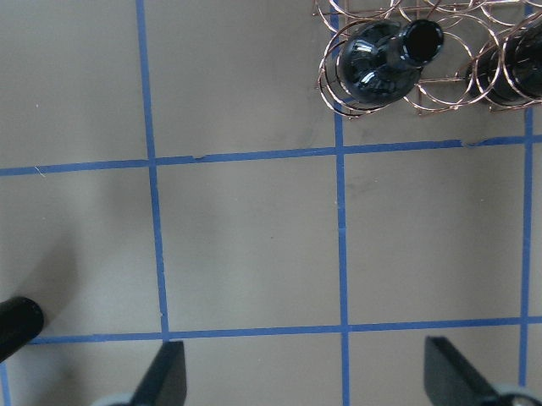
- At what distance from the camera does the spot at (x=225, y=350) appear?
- 54.0cm
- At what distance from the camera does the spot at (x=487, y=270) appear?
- 51.3cm
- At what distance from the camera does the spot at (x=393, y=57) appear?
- 26.5cm
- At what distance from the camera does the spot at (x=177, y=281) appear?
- 53.1cm
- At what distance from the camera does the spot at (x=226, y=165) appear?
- 51.0cm
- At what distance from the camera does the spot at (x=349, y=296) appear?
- 52.4cm
